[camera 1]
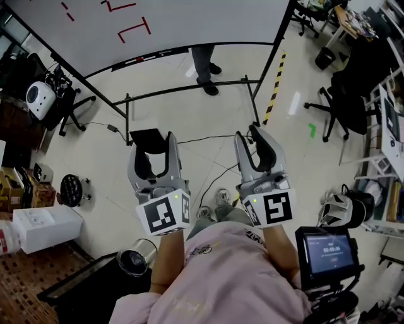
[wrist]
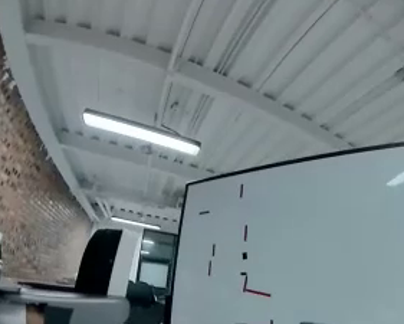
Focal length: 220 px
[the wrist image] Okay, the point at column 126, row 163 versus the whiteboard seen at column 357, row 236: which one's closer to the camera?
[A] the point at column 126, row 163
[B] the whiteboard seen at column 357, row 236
[B] the whiteboard seen at column 357, row 236
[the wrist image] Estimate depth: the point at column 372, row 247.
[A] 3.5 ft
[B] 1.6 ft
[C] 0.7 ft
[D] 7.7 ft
[B] 1.6 ft
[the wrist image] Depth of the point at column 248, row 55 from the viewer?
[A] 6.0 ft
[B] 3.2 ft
[A] 6.0 ft
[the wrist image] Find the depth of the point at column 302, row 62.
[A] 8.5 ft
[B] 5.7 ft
[B] 5.7 ft
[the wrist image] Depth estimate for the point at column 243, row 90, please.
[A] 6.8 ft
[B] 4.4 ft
[A] 6.8 ft
